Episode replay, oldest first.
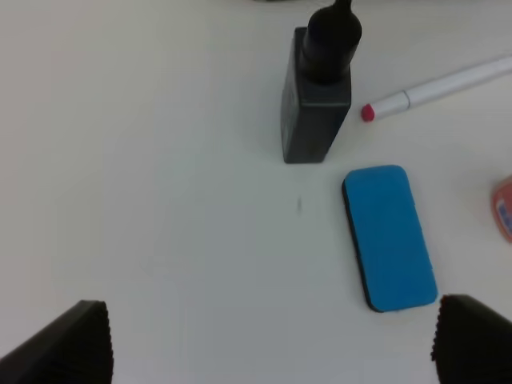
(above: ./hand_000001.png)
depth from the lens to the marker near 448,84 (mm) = 449
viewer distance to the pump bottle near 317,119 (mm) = 325
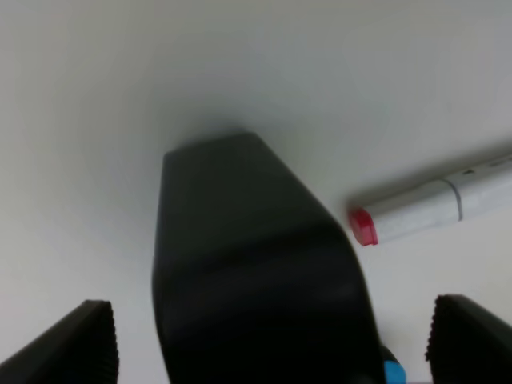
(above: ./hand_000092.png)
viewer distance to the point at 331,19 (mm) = 165
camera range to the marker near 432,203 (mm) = 175
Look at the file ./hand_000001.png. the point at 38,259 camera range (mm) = 377
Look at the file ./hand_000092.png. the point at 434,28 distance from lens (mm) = 172
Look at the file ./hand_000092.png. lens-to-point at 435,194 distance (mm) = 175
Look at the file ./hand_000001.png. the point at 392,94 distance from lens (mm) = 449
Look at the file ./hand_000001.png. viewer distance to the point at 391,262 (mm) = 379
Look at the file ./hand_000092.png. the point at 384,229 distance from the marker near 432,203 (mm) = 19
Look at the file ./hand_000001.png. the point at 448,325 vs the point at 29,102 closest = point at 448,325
